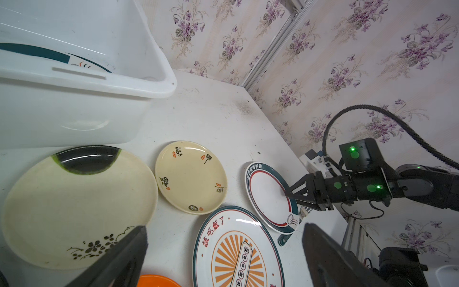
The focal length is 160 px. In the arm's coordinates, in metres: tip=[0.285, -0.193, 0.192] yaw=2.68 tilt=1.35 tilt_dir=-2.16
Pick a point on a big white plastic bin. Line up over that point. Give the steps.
Big white plastic bin: pixel (66, 104)
Where the gripper would land: below the image
Gap right in the image ≈ -0.157 m
Gap up in the image ≈ 0.125 m
Image right, in the arm's axes = (cos(yaw), sin(yaw)) = (cos(2.68), sin(2.68)) = (-0.895, 0.445)
Image up, in the arm's axes = (-sin(yaw), cos(yaw)) = (-0.445, -0.895)
Move = gap right × image right + gap up × image up = -0.157 × (-0.895, 0.445) + 0.125 × (-0.445, -0.895) = (0.085, -0.182) m
Target = tip + move = (0.285, -0.193) + (0.085, -0.182) = (0.370, -0.375) m
Distance to move = √(0.085² + (-0.182)²) = 0.201 m
Lined up before the move (within 0.02 m)? 0.201 ≥ 0.02, so no
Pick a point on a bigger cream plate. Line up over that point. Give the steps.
Bigger cream plate: pixel (77, 201)
Where the gripper would land: below the image
Gap right in the image ≈ -0.117 m
Gap up in the image ≈ 0.074 m
Image right, in the arm's axes = (cos(yaw), sin(yaw)) = (cos(2.68), sin(2.68)) = (-0.895, 0.445)
Image up, in the arm's axes = (-sin(yaw), cos(yaw)) = (-0.445, -0.895)
Move = gap right × image right + gap up × image up = -0.117 × (-0.895, 0.445) + 0.074 × (-0.445, -0.895) = (0.072, -0.118) m
Target = tip + move = (0.285, -0.193) + (0.072, -0.118) = (0.357, -0.311) m
Distance to move = √(0.072² + (-0.118)²) = 0.138 m
Lined up before the move (within 0.02 m)? 0.138 ≥ 0.02, so no
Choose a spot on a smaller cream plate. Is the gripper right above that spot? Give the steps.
Smaller cream plate: pixel (188, 168)
Where the gripper would land: below the image
Gap right in the image ≈ 0.019 m
Gap up in the image ≈ 0.182 m
Image right, in the arm's axes = (cos(yaw), sin(yaw)) = (cos(2.68), sin(2.68)) = (-0.895, 0.445)
Image up, in the arm's axes = (-sin(yaw), cos(yaw)) = (-0.445, -0.895)
Move = gap right × image right + gap up × image up = 0.019 × (-0.895, 0.445) + 0.182 × (-0.445, -0.895) = (-0.098, -0.154) m
Target = tip + move = (0.285, -0.193) + (-0.098, -0.154) = (0.187, -0.347) m
Distance to move = √((-0.098)² + (-0.154)²) = 0.183 m
Lined up (within 0.02 m)? 0.183 ≥ 0.02, so no
